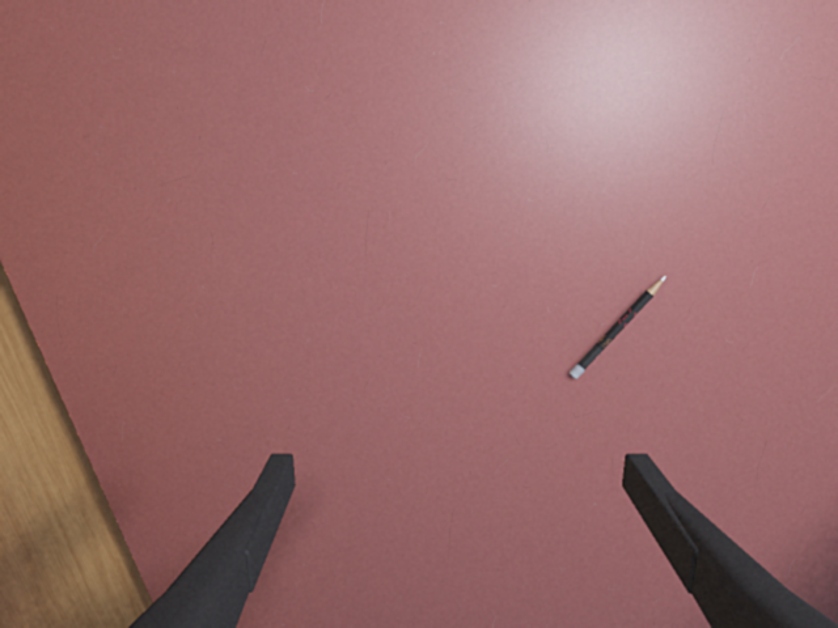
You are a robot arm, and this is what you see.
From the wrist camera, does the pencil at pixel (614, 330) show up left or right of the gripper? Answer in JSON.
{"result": "right"}
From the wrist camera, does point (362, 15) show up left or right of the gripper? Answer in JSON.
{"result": "left"}
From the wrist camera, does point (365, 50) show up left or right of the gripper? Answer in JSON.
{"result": "left"}
